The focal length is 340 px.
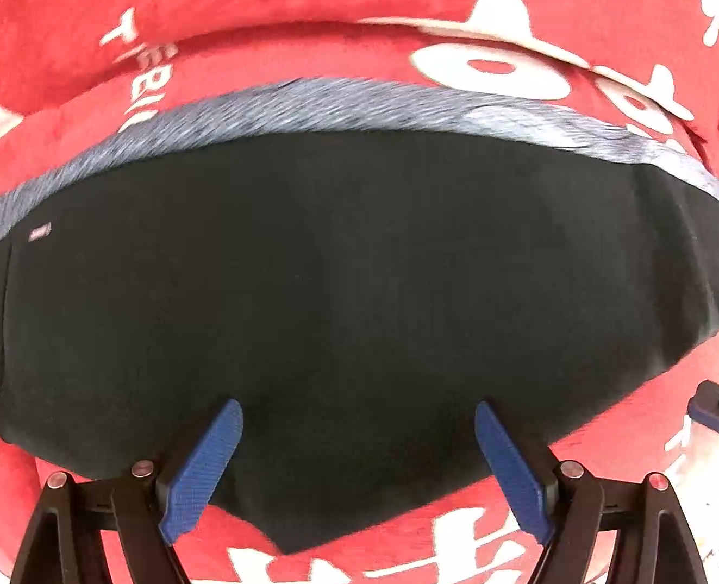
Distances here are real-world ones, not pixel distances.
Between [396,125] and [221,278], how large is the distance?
0.113m

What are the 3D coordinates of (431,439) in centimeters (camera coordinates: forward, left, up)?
(12.9, -3.0, -6.1)

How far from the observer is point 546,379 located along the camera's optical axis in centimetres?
13.9

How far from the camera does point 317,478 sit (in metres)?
0.121

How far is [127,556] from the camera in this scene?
0.128ft

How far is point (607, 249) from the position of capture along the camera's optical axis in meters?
0.161

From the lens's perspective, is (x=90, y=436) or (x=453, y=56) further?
(x=453, y=56)

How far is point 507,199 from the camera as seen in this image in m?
0.158

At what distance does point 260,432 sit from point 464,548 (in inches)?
4.36

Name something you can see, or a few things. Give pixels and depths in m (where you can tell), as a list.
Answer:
- small label (40, 233)
- grey-blue waistband (334, 106): 0.154 m
- red cloth (301, 19)
- black pants (356, 285): 0.140 m

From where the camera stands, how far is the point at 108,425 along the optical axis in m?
0.113

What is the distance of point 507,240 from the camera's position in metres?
0.153

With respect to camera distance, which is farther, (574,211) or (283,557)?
(574,211)

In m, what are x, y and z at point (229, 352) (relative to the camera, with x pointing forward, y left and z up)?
(0.128, 0.052, -0.024)

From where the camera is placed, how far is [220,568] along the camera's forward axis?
0.108m

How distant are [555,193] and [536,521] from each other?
16.7 cm

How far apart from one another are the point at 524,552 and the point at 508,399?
90 millimetres
